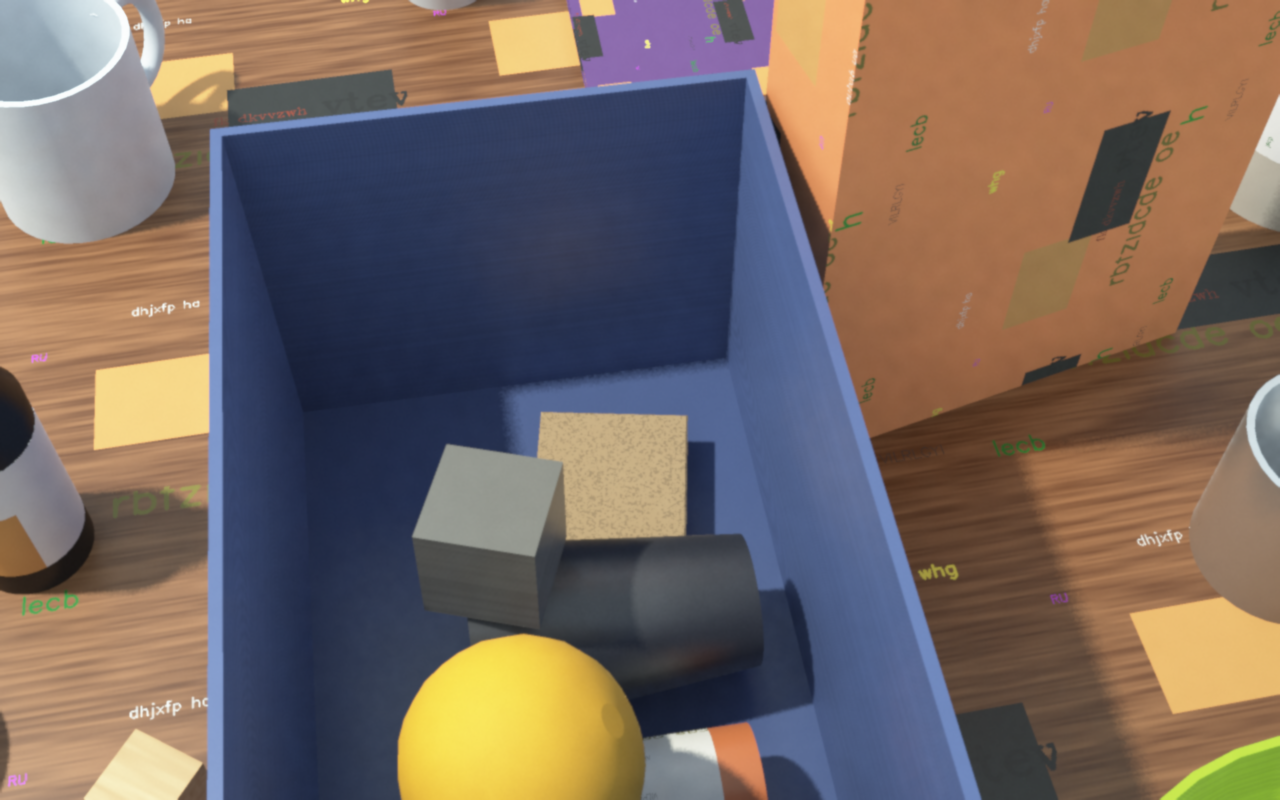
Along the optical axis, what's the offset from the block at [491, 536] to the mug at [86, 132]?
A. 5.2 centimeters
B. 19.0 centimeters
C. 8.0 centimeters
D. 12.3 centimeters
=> B
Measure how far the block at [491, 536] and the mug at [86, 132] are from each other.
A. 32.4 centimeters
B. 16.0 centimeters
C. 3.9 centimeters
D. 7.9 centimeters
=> A
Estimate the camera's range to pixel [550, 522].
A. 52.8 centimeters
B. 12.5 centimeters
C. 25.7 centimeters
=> A
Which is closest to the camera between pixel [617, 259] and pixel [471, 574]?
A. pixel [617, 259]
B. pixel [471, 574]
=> B
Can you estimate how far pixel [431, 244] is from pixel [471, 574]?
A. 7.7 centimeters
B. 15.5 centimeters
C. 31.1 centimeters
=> B
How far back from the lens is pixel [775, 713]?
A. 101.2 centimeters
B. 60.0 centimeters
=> B
